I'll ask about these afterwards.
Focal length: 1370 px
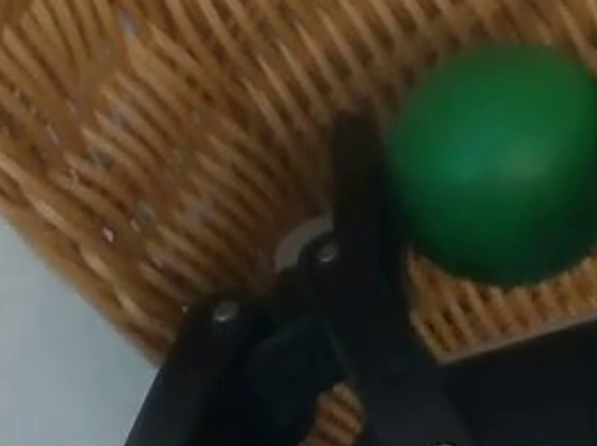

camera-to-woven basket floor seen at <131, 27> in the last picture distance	0.28 m
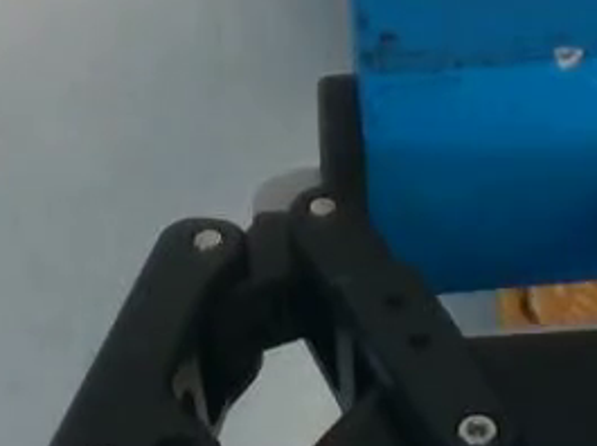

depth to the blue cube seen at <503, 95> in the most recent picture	0.19 m
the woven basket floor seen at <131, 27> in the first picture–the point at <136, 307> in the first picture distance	0.06 m
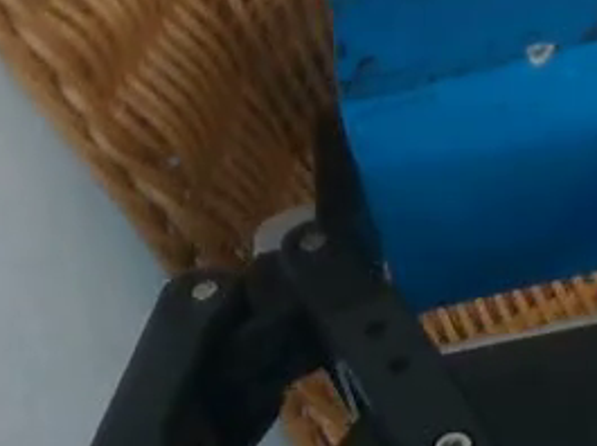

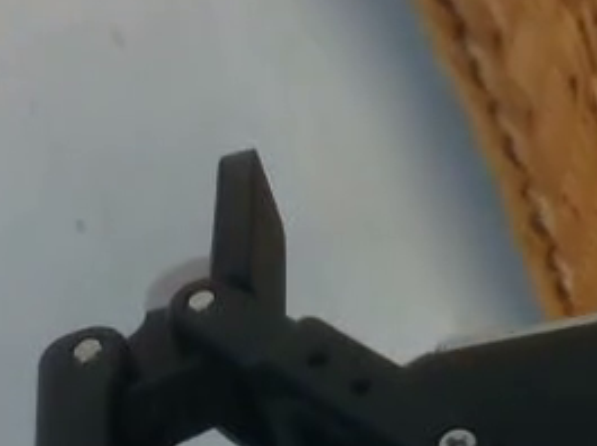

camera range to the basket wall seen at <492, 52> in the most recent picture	0.35 m
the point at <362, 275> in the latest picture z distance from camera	0.46 m
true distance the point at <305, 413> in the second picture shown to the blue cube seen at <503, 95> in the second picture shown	0.28 m
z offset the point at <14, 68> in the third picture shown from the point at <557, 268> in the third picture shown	0.07 m
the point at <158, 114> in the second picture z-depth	0.39 m
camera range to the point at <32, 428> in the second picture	0.45 m
